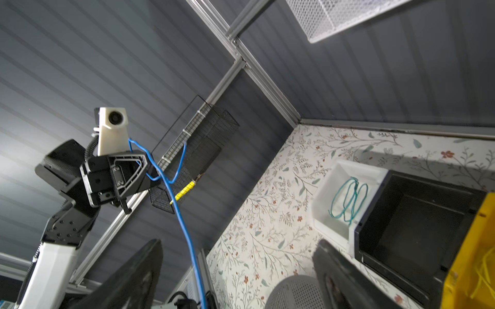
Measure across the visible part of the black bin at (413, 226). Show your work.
True size ≈ 17.9 cm
Opposite edges: (391, 282), (433, 180)
Size in pixels = √((433 - 391)² + (282 - 180)²) = 110 px
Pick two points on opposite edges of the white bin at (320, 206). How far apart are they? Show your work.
True size ≈ 11.4 cm
Opposite edges: (316, 192), (365, 211)
Size in pixels = √((365 - 316)² + (211 - 192)²) = 53 px
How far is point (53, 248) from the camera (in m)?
0.303
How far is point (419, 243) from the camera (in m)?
0.319
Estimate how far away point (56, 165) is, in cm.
28.5
